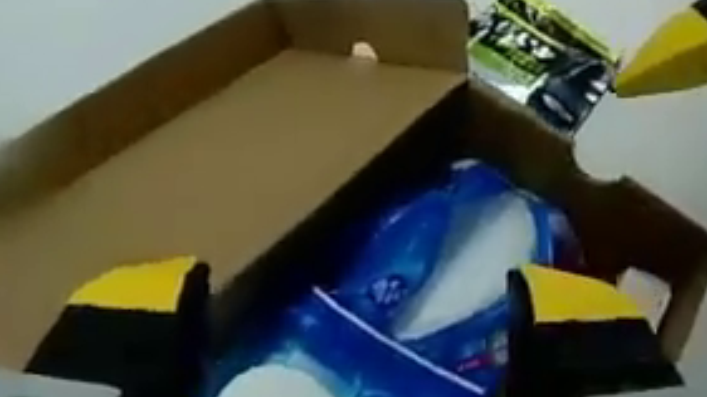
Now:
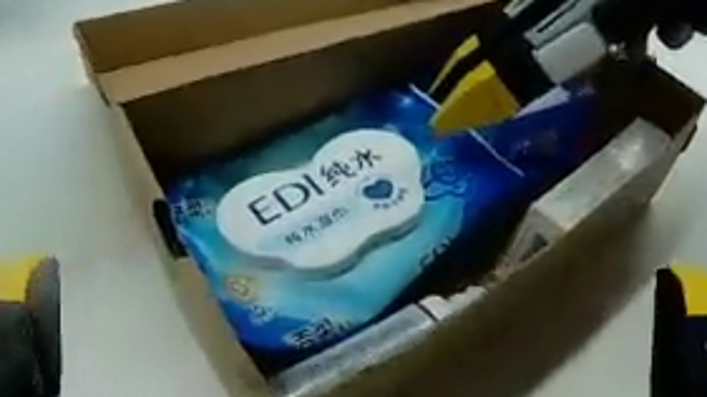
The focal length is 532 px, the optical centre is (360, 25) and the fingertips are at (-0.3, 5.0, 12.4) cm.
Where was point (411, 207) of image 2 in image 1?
out of view
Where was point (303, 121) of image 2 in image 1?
[177, 378]
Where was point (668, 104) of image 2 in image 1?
[665, 244]
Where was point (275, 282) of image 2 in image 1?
out of view
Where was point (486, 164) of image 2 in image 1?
[430, 387]
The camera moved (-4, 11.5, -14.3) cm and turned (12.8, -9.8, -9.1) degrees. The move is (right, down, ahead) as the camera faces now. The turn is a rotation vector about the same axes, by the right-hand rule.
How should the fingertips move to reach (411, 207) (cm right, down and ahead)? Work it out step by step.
Same point in image 1: out of view, so can't triangulate
Depth by eye ≈ 24.2 cm
Right of the camera ≈ 2.4 cm
Down from the camera ≈ 8.7 cm
Offset = (right, down, depth) - fingertips = (2.4, 8.7, 24.2) - (-0.3, 5.0, 12.4) = (2.7, 3.7, 11.8) cm
Between the fingers? no
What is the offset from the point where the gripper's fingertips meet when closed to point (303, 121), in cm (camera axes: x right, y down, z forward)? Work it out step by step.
Same point in image 1: (177, 378)
Lens distortion: too large to triangulate
Depth by eye ≈ 29.2 cm
Right of the camera = (x - centre x) · depth / focal length = (303 - 360) · 29.2 / 532 = -3.1 cm
Down from the camera = (y - centre y) · depth / focal length = (121 - 25) · 29.2 / 532 = 5.3 cm
Offset = (right, down, depth) - fingertips = (-3.1, 5.3, 29.2) - (-0.3, 5.0, 12.4) = (-2.8, 0.3, 16.8) cm
Between the fingers? no
